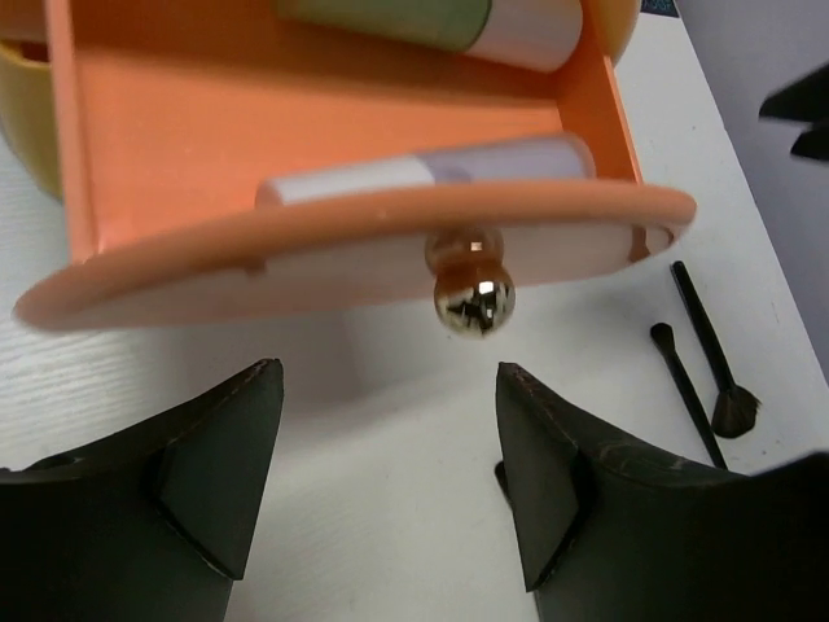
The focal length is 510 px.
- lateral gap to the knob (millimeters; use signs: + is right): +22
- the bottle near (525, 33) distance along gripper axis (millimeters): 114
- the bottle near (525, 33) side relative to gripper (left/right): right
